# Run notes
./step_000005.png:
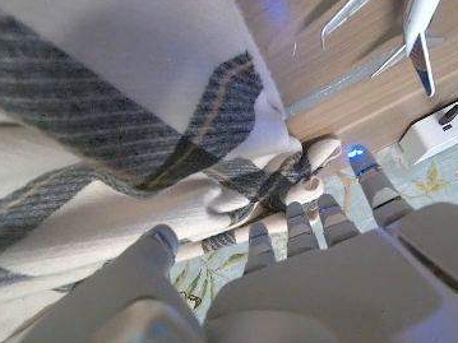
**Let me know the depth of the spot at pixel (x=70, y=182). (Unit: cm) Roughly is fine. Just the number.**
19

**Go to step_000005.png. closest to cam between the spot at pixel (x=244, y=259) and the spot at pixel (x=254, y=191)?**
spot at pixel (x=254, y=191)

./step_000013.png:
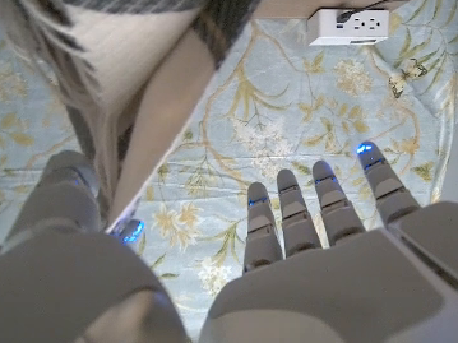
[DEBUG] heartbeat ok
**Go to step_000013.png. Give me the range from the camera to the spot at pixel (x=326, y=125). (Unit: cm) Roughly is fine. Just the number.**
60

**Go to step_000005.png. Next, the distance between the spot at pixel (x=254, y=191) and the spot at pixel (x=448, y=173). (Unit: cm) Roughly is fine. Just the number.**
36

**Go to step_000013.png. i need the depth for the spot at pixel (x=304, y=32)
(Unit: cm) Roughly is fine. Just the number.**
58

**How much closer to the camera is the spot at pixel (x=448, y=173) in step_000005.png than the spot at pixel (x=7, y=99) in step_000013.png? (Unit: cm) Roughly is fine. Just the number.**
18

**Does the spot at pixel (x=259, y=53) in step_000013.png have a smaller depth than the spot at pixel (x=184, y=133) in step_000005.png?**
No

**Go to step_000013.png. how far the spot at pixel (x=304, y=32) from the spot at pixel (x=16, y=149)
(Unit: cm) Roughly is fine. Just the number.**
60

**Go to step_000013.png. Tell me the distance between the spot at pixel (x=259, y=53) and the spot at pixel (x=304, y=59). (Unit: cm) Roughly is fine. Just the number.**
9

